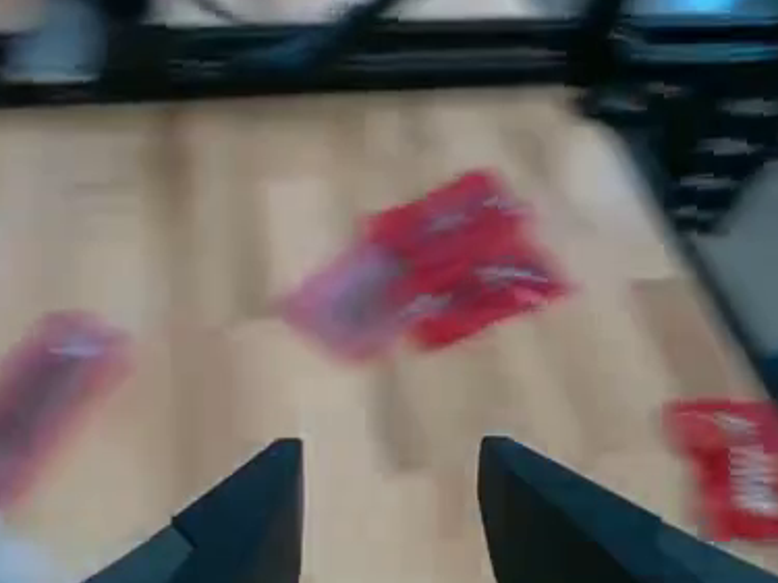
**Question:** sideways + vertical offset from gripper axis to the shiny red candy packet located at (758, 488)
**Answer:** Right 22.1 cm, down 13.9 cm

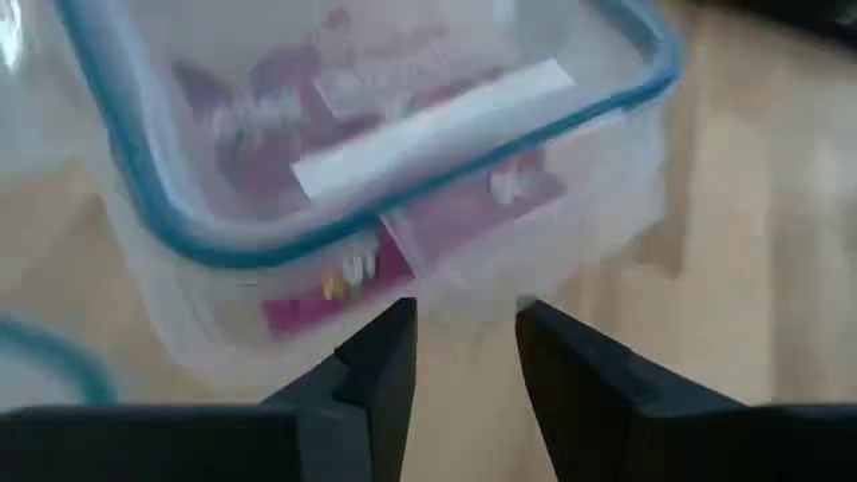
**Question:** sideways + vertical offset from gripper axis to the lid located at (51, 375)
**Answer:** Left 13.7 cm, down 3.4 cm

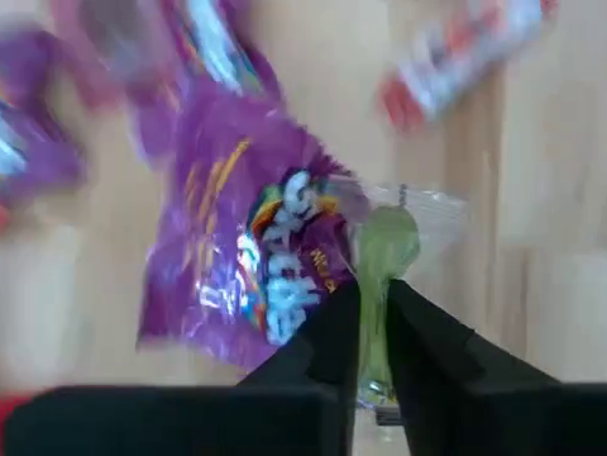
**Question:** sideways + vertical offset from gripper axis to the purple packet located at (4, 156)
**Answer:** Left 14.9 cm, up 2.4 cm

